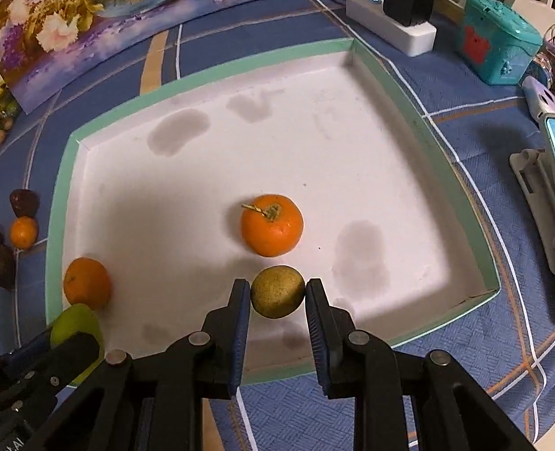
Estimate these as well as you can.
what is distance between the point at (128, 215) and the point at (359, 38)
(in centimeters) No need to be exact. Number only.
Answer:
29
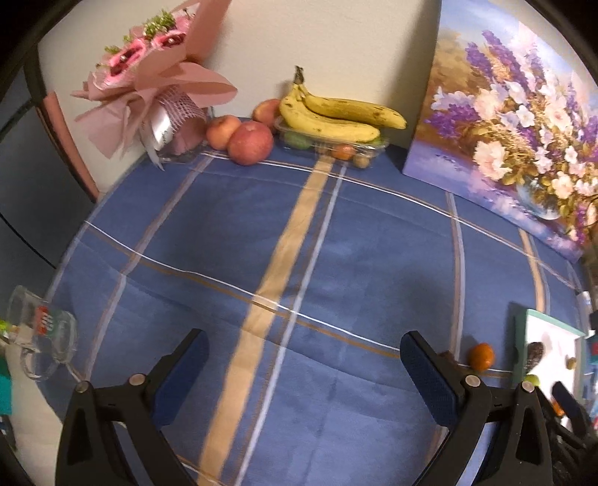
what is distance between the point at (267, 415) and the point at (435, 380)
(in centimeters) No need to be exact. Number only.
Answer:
18
